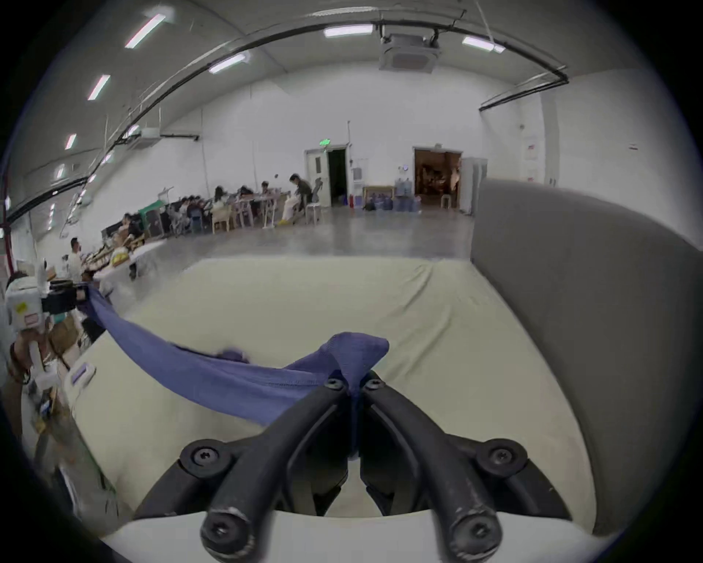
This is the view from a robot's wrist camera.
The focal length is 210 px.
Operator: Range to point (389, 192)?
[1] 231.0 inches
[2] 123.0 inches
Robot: 1
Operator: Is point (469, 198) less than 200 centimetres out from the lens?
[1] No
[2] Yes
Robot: 1
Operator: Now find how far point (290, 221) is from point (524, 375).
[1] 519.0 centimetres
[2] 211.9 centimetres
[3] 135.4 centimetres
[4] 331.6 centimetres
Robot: 1
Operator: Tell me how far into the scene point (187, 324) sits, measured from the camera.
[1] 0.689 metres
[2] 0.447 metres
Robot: 1
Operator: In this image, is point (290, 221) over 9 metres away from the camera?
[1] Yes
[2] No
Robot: 2
